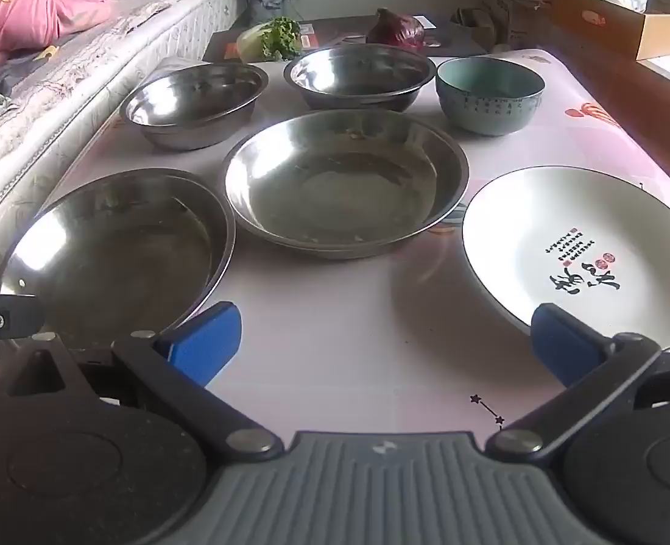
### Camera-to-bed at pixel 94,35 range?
Around 67.7 cm

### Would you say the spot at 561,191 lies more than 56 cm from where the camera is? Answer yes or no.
No

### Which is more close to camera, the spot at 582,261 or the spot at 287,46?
The spot at 582,261

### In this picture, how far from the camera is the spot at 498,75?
Around 44.4 cm

